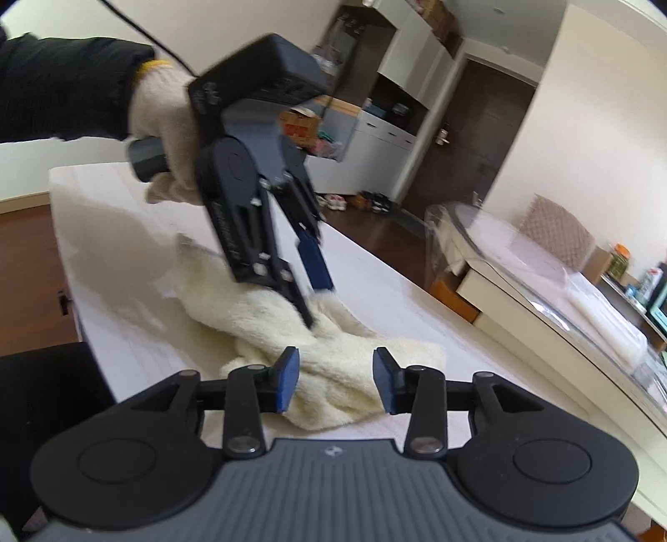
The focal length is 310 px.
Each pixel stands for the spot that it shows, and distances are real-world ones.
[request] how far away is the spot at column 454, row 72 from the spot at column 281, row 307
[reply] My estimate is 370.3 cm.
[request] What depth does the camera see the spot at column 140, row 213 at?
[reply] 33.0 cm or so.
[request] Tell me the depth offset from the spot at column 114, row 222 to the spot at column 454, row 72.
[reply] Estimated 238.8 cm.
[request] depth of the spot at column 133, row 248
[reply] Its depth is about 27.5 cm.
